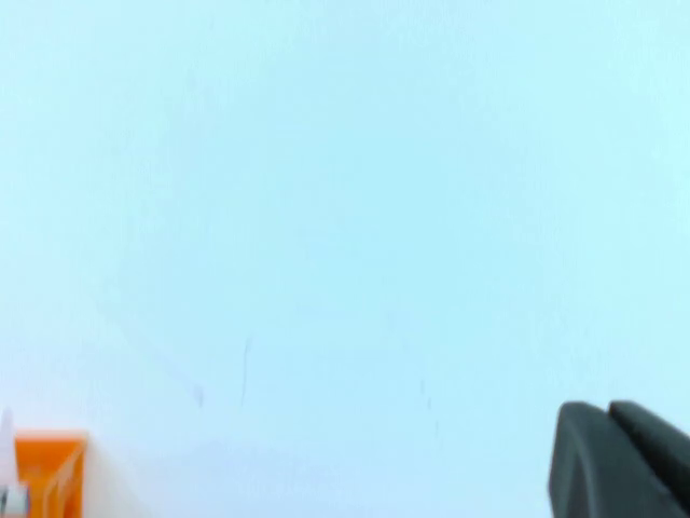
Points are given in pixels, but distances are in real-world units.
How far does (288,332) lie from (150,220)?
15.7cm

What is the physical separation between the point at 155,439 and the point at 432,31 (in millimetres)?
437

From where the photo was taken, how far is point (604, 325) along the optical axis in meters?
0.62

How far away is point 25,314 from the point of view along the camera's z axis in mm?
566

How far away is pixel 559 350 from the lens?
62.2 cm

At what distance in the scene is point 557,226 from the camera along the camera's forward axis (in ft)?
2.00

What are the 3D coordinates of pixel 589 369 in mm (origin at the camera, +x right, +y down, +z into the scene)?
(235, 92, 627)

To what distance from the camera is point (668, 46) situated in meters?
0.61

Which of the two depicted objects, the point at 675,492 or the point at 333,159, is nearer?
the point at 675,492

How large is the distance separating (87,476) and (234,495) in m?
0.13

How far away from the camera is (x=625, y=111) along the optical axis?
606 mm

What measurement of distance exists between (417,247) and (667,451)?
1.667 feet

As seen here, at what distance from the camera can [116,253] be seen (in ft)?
1.88

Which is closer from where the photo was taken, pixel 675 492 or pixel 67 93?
pixel 675 492

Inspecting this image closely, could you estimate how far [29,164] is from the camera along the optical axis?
0.56m

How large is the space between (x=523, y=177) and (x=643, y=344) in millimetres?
201

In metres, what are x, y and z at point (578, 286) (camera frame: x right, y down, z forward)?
(0.221, 0.013, 0.619)

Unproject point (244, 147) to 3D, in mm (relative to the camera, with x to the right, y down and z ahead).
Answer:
(-86, -110, 571)

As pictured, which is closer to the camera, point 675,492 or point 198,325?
point 675,492

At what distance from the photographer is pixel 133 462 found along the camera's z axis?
0.58 metres

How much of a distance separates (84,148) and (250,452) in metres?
0.30
